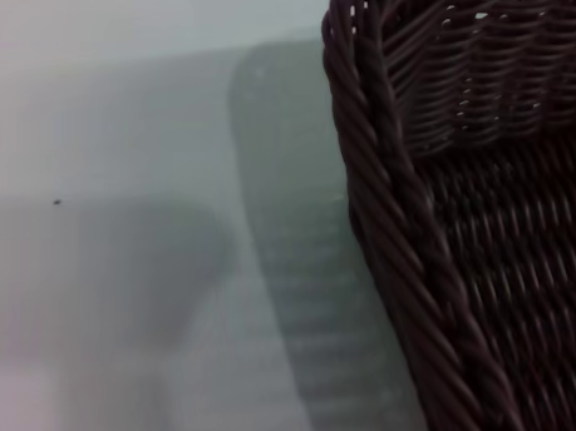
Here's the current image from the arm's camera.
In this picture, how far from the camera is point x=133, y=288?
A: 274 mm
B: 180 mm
A
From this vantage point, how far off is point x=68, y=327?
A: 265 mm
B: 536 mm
A
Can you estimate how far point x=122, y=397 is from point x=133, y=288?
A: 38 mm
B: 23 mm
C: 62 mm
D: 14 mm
A
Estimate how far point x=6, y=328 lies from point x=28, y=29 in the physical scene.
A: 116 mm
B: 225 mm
A
